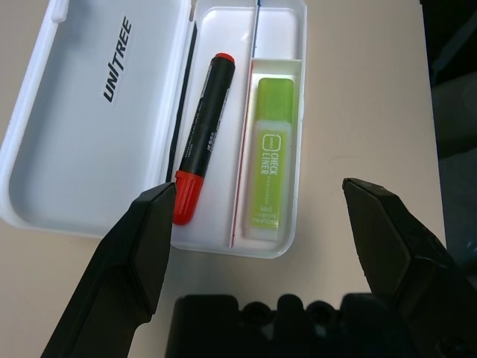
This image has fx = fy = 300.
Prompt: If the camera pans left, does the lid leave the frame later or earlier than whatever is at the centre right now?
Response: Later.

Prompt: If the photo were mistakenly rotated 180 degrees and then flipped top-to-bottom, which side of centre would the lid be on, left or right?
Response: Right.

